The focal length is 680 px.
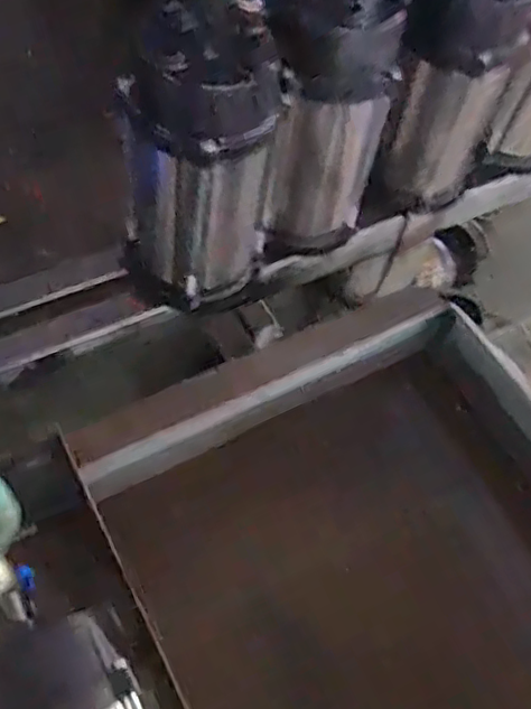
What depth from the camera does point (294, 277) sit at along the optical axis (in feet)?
2.55

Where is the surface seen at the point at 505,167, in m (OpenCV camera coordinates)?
(0.286, -0.223, 0.830)

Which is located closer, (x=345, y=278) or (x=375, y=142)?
(x=375, y=142)

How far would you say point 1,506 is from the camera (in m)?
0.39

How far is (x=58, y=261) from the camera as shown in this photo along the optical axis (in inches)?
27.69

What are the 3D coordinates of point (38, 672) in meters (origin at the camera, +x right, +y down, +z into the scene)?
(-0.140, 0.196, 0.410)

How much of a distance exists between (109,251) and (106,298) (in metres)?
0.05

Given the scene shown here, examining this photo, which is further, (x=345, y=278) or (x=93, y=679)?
(x=345, y=278)

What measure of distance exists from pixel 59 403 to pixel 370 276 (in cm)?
41.3

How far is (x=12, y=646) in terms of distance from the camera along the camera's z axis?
0.42 metres

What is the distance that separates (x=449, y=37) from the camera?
642 mm

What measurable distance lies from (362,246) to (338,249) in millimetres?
31

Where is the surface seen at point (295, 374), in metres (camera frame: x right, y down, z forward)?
(0.030, 0.020, 0.685)

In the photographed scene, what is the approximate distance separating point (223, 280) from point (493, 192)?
1.290ft

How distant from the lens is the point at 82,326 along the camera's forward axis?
0.68m

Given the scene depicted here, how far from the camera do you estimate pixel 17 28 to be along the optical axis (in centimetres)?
121.3

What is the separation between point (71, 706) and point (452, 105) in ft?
1.99

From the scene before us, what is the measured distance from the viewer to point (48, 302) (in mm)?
686

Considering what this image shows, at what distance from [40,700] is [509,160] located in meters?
0.74

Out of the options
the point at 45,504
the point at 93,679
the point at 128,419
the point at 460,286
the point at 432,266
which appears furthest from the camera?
the point at 460,286

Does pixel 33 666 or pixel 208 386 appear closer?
pixel 33 666

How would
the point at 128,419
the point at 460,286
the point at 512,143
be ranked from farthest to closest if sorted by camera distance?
the point at 460,286 → the point at 512,143 → the point at 128,419

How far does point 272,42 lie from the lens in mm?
529
